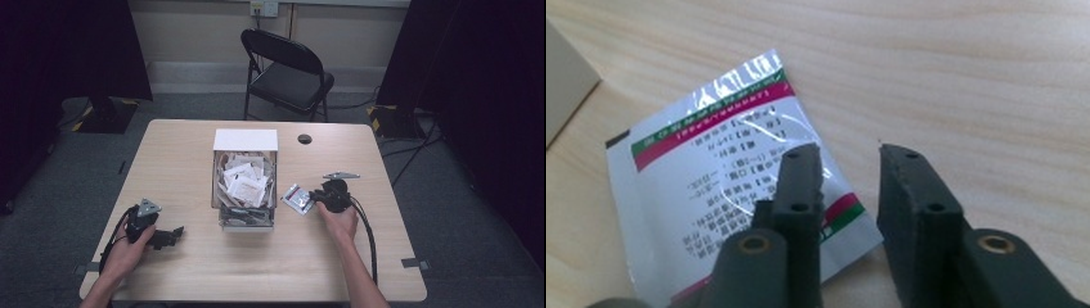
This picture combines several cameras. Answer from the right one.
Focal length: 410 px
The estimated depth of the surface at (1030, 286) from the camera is 59 mm.
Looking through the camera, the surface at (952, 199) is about 75 mm away.
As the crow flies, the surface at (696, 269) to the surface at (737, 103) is 65 mm.
